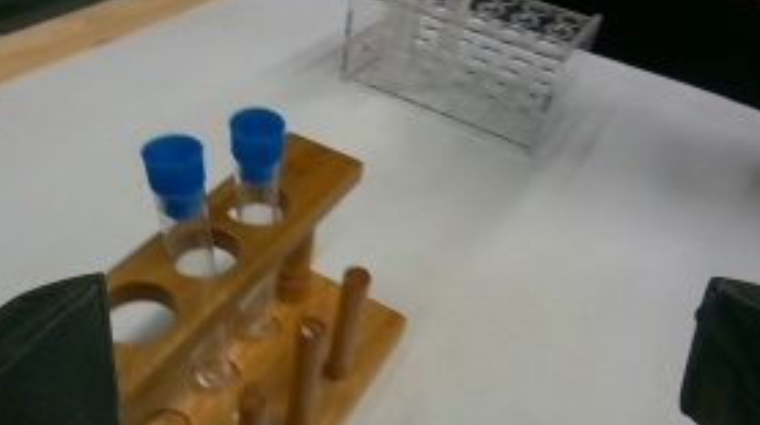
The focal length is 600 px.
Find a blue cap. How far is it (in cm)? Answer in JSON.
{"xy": [256, 122], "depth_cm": 17.5}
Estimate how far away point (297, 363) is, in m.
0.193
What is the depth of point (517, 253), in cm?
33.2
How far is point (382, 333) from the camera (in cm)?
26.3
